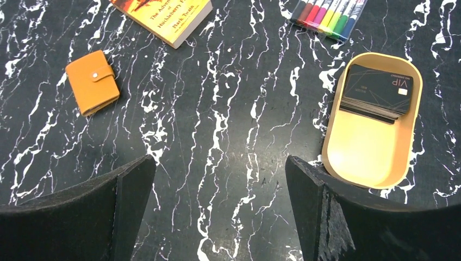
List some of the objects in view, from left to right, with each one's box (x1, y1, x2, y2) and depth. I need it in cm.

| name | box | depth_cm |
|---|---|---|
| orange leather wallet | [66, 51, 120, 116] | 41.3 |
| paperback book | [110, 0, 213, 49] | 42.0 |
| colored marker pen set | [290, 0, 367, 42] | 38.8 |
| yellow plastic tray | [322, 53, 422, 189] | 34.3 |
| black card | [340, 104, 395, 125] | 35.6 |
| black card | [343, 65, 413, 115] | 33.1 |

